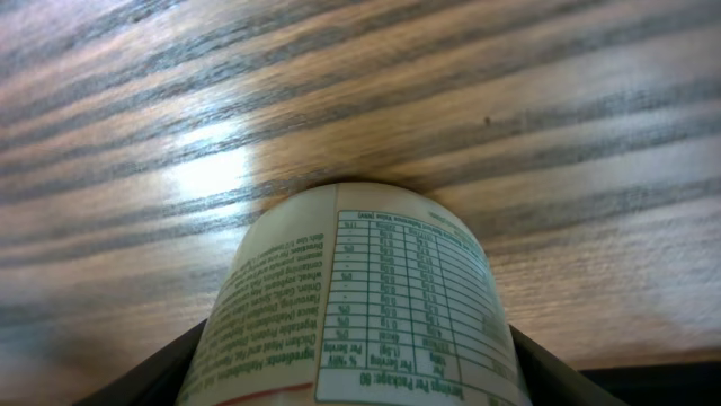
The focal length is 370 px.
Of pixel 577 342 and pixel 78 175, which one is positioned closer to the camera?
pixel 78 175

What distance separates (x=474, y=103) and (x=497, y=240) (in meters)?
0.041

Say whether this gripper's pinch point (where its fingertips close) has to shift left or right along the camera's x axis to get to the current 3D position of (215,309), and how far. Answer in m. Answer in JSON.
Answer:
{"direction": "left", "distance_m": 0.030}

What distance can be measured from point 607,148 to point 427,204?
0.128ft

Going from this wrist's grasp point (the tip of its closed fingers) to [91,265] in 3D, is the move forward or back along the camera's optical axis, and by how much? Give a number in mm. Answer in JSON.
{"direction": "forward", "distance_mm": 21}

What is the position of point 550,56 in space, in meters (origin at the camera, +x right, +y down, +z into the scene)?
(0.034, -0.026, 0.065)

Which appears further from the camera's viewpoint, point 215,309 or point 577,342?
point 577,342

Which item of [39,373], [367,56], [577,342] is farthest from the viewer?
[39,373]

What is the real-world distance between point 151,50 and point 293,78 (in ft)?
0.089

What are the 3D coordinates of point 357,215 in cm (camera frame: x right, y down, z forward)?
(0.0, 0.3, 7.4)

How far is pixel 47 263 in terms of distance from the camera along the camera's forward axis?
0.381ft

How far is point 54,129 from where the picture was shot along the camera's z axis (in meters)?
0.082

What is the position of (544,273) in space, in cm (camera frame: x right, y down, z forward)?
(5.3, 2.0, 10.4)

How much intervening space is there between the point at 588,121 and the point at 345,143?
49 mm

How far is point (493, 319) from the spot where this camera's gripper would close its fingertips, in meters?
0.038

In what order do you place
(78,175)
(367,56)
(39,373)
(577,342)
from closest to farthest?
1. (367,56)
2. (78,175)
3. (577,342)
4. (39,373)

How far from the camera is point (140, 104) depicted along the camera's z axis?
0.076 metres

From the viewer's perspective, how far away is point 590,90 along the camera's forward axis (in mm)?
68

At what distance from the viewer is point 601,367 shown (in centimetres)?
13.7

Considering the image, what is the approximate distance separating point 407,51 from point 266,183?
1.75 inches

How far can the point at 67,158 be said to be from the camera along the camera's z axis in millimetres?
87

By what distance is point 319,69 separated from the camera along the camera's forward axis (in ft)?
0.226

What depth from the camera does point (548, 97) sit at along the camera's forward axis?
0.228ft

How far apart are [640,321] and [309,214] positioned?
0.374ft

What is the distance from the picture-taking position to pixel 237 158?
0.084m

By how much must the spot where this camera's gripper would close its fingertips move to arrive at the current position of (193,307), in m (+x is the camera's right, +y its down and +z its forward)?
(-0.058, 0.002, 0.033)

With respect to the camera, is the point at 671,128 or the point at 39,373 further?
the point at 39,373
